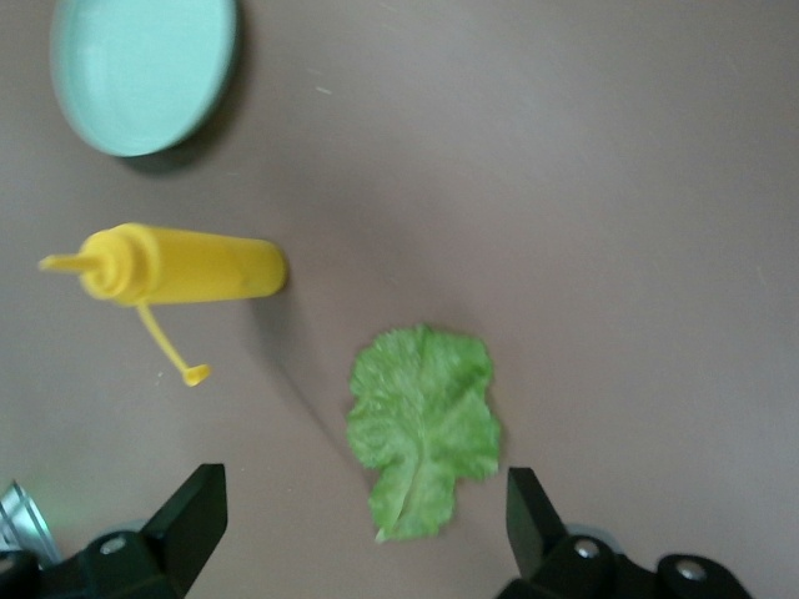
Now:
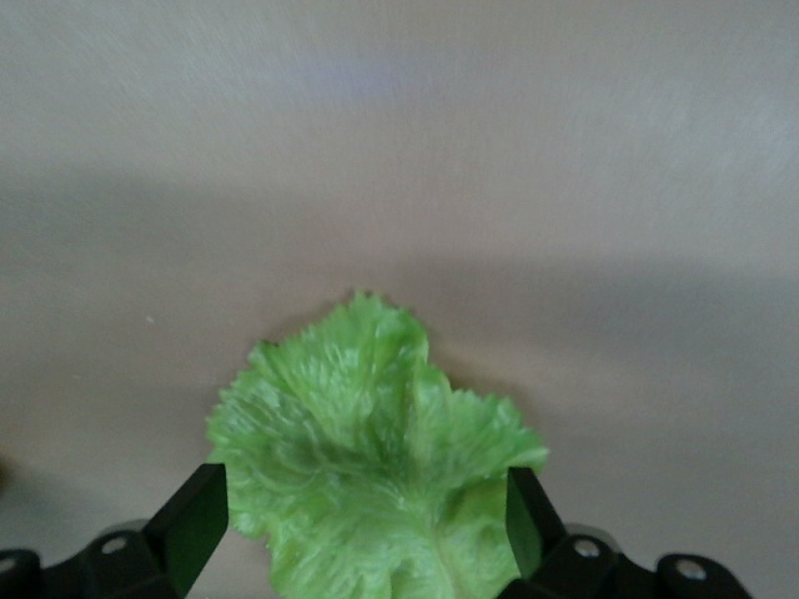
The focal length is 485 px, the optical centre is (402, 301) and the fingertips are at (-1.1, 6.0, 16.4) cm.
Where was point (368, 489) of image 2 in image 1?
[414, 416]
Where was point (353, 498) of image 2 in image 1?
[405, 414]
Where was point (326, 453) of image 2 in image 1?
[412, 387]
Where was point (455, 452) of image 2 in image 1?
[462, 429]
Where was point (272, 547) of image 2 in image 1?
[355, 406]
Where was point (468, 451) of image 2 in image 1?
[467, 433]
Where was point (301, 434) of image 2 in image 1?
[409, 371]
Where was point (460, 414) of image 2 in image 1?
[476, 415]
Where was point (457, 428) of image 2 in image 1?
[471, 419]
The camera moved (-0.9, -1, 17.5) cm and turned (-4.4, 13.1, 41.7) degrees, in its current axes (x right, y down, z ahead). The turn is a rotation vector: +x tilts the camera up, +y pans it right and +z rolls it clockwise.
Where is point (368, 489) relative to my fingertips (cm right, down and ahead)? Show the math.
Match in image 1: (414, 416)
Lens distortion: small
Without the rotation = (414, 416) rotated by (4.4, -13.1, -41.7) degrees = (373, 382)
Shift in y = 382 - 489 = -107 px
Pixels from centre = 382 - 301 = 81 px
Depth = (focal length * move down - pixels from centre * move ahead) / shift = (485 * (-1) - 81 * 17.5) / (-107) = (-485 - 1417.5) / (-107) = -1902.5 / (-107) = 17.8 cm
Right of the camera = (x - centre x) * depth / focal length = (368 - 402) * 17.8 / 485 = -1.2 cm
Down from the camera = (y - centre y) * depth / focal length = (489 - 301) * 17.8 / 485 = 6.9 cm
From the fingertips = (right, down, depth) - fingertips = (-1.2, 6.9, 17.8) - (-1.1, 6.0, 16.4) = (-0.1, 0.9, 1.4) cm
Between the fingers? maybe
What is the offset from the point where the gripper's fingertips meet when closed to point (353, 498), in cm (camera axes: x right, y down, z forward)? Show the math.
Match in image 1: (405, 414)
Lens distortion: small
Without the rotation = (405, 414) rotated by (4.4, -13.1, -41.7) degrees = (365, 387)
Shift in y = 387 - 498 = -111 px
Pixels from centre = 387 - 301 = 86 px
Depth = (focal length * move down - pixels from centre * move ahead) / shift = (485 * (-1) - 86 * 17.5) / (-111) = (-485 - 1505) / (-111) = -1990 / (-111) = 17.9 cm
Right of the camera = (x - centre x) * depth / focal length = (353 - 402) * 17.9 / 485 = -1.8 cm
Down from the camera = (y - centre y) * depth / focal length = (498 - 301) * 17.9 / 485 = 7.3 cm
From the fingertips = (right, down, depth) - fingertips = (-1.8, 7.3, 17.9) - (-1.1, 6.0, 16.4) = (-0.7, 1.3, 1.5) cm
Between the fingers? maybe
